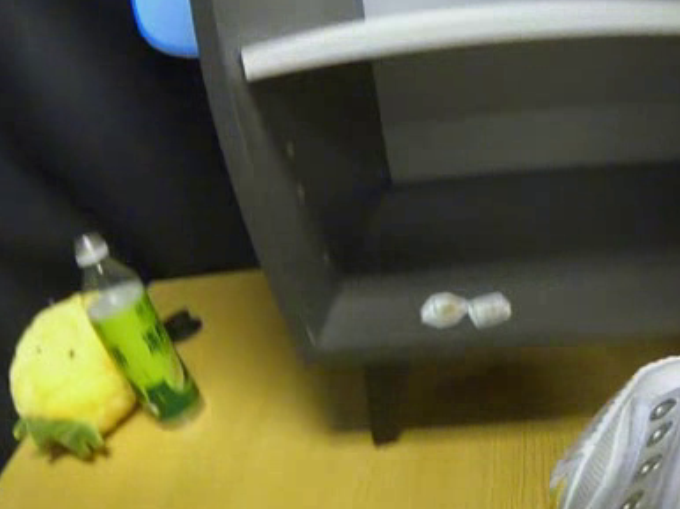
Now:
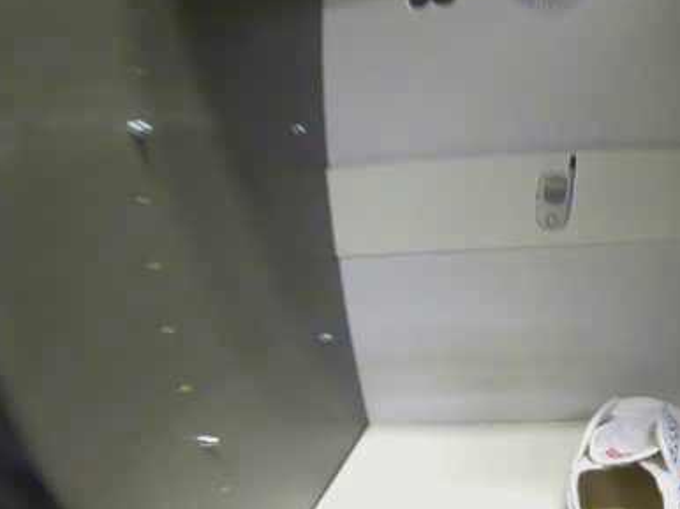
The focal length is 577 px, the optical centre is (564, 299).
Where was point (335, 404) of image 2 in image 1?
out of view
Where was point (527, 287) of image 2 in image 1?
out of view
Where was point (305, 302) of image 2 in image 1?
out of view
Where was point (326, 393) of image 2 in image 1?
out of view
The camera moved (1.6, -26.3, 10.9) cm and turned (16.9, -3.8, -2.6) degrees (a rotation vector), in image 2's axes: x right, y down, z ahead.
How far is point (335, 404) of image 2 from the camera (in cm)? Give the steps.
In image 1: out of view, so can't triangulate
Estimated depth ~ 38.3 cm
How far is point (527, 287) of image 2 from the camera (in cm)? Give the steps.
In image 1: out of view, so can't triangulate
Estimated depth ~ 41.3 cm
